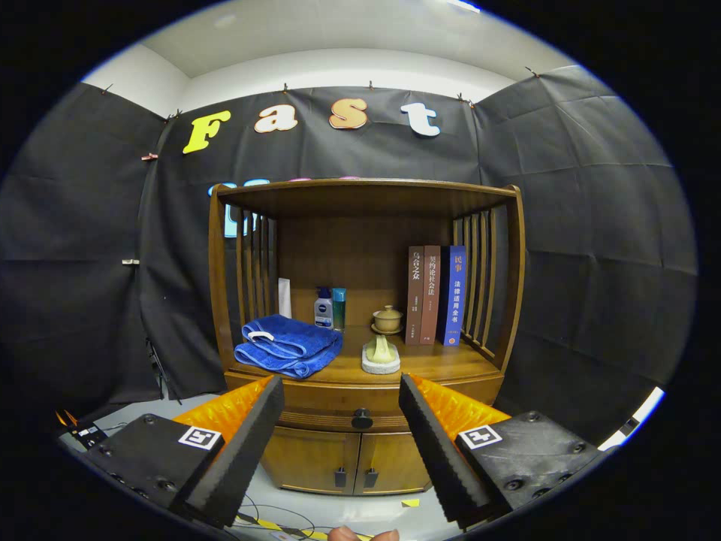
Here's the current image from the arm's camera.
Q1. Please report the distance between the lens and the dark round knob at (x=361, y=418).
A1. Roughly 34.3 centimeters.

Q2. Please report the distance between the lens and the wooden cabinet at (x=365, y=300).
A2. Roughly 72.3 centimeters.

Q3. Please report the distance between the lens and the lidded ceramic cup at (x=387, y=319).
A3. Roughly 61.6 centimeters.

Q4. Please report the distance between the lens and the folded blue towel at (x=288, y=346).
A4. Roughly 42.9 centimeters.

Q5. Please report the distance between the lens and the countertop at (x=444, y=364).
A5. Roughly 44.3 centimeters.

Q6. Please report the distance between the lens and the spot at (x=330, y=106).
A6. Roughly 102.7 centimeters.

